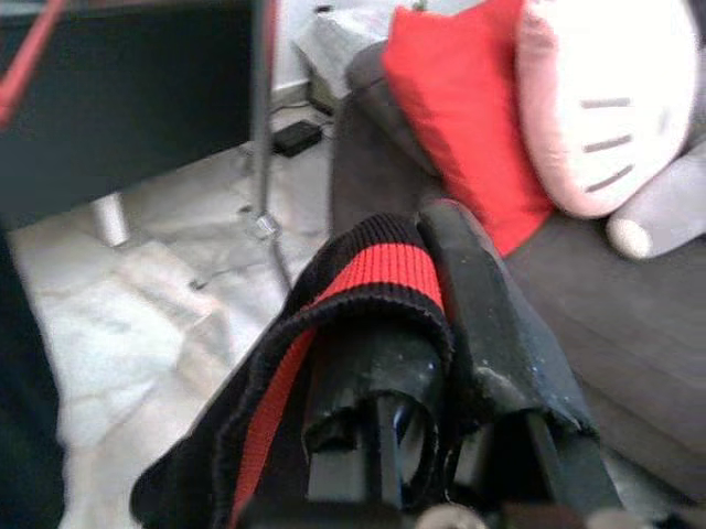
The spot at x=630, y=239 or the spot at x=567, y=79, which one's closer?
The spot at x=567, y=79.
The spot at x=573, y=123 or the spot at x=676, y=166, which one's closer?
The spot at x=573, y=123.
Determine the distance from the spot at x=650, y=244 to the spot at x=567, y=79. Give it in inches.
Around 10.5 inches.
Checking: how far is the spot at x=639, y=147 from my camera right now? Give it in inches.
Around 23.0 inches.
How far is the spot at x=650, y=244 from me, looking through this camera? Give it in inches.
Around 24.9 inches.
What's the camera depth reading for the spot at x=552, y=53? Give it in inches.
Around 22.3 inches.
